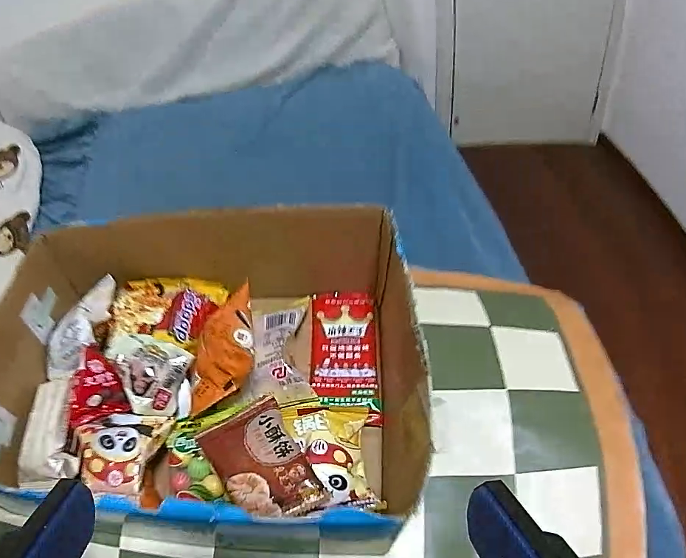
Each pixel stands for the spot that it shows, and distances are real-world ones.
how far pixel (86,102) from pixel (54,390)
153 centimeters
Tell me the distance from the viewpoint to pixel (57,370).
35 centimeters
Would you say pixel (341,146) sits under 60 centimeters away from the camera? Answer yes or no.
no
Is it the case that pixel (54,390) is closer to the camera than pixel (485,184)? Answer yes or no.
yes
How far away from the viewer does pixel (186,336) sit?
37 centimeters
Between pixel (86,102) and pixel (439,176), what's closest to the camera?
pixel (439,176)
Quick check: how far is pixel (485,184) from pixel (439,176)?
85 centimeters
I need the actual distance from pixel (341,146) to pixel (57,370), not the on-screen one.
99 centimeters
